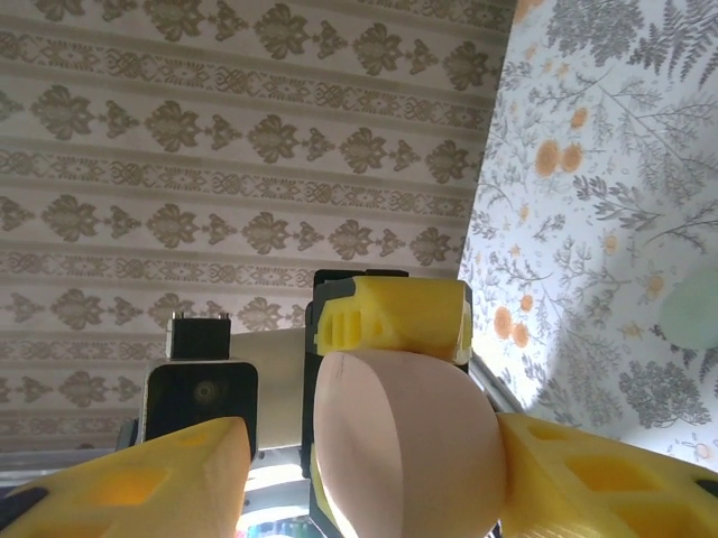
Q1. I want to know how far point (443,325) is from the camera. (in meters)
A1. approx. 0.11 m

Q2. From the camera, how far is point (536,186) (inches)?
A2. approx. 20 in

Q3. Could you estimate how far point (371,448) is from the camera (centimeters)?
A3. approx. 8 cm

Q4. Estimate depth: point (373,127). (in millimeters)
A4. approx. 655 mm

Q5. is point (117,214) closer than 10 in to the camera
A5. no

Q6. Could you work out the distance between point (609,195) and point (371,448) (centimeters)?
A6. approx. 39 cm

